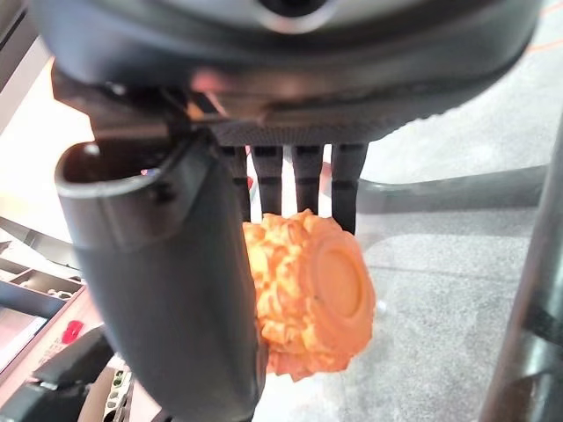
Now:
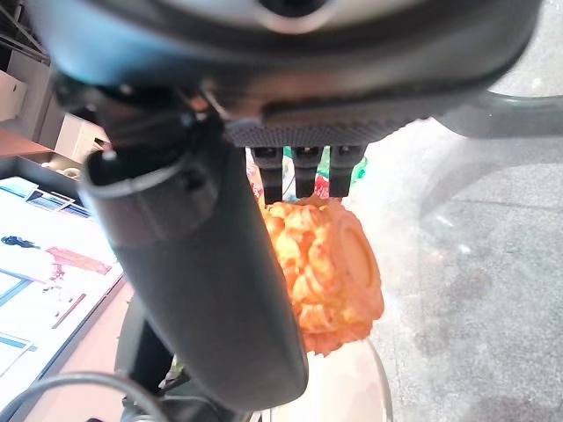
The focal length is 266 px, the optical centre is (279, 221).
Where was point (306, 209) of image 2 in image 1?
moved
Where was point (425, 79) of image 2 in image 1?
on the gripper
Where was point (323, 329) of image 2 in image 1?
moved
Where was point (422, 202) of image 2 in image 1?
hidden
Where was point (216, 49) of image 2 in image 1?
on the gripper
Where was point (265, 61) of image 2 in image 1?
on the gripper
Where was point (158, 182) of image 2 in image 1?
moved
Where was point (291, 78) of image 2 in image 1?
on the gripper
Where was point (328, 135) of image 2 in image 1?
on the gripper
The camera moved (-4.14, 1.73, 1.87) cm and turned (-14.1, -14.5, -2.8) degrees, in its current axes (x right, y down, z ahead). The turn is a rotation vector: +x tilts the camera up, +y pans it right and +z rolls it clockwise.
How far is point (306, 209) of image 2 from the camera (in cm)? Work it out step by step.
In image 1: it moved, so can't triangulate
Estimated depth ≈ 11.4 cm
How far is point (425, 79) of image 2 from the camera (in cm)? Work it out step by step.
In image 1: it moves with the camera, so can't triangulate
Estimated depth ≈ 4.6 cm
